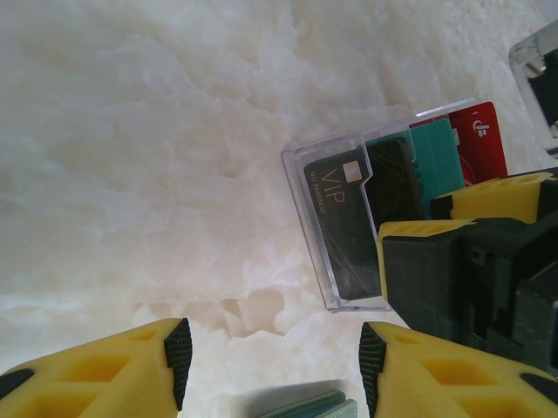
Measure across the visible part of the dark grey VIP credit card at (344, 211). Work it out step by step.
Actual size ≈ 8.6 cm
Opposite edges: (332, 156), (365, 297)
Apparent size = √((365 − 332)² + (297 − 156)²) = 145 px
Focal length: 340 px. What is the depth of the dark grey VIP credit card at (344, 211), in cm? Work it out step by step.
Distance from the camera = focal length × actual size ÷ apparent size = 340 × 8.6 ÷ 145 = 20.2 cm
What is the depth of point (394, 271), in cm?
15.3
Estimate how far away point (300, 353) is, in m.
0.20
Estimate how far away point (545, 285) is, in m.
0.09
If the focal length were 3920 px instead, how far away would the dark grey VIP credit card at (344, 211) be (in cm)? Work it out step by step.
Distance from the camera = focal length × actual size ÷ apparent size = 3920 × 8.6 ÷ 145 = 232.5 cm
